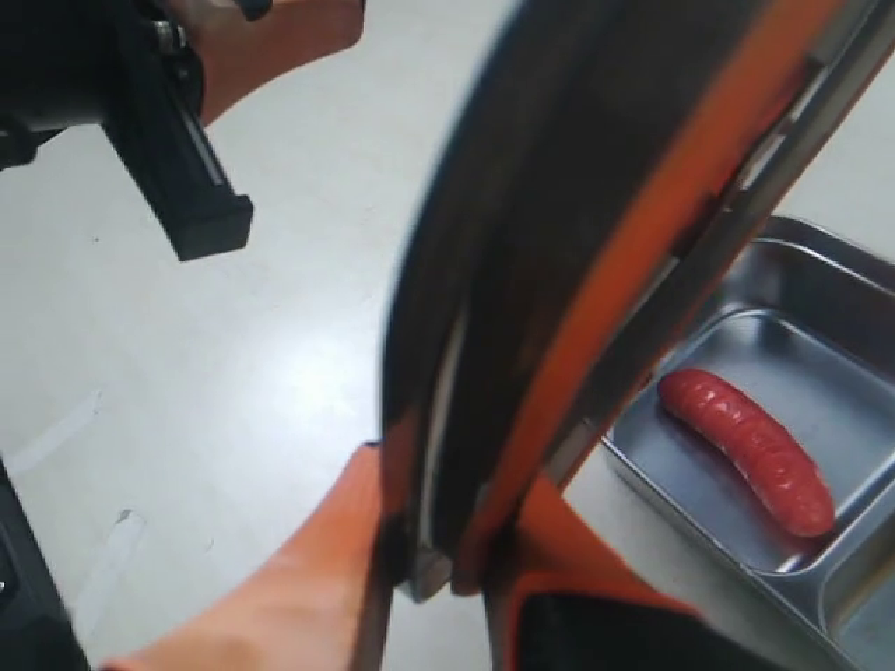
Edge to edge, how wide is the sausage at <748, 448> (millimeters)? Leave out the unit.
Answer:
29
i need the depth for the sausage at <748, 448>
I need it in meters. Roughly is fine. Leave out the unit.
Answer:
0.31
